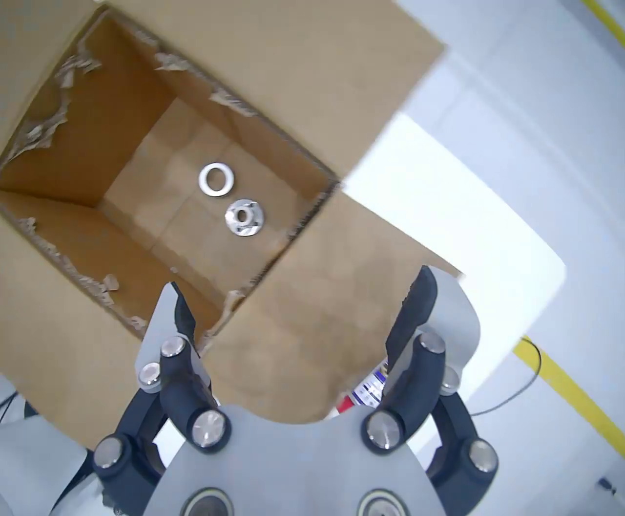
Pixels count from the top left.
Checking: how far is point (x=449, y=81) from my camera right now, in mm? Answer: 944 mm
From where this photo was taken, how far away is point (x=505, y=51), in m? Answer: 0.94 m
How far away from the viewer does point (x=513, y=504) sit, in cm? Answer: 102 cm
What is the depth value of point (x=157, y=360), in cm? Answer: 8 cm
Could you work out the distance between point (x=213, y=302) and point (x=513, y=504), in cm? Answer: 172 cm
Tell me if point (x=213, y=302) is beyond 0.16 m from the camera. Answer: yes
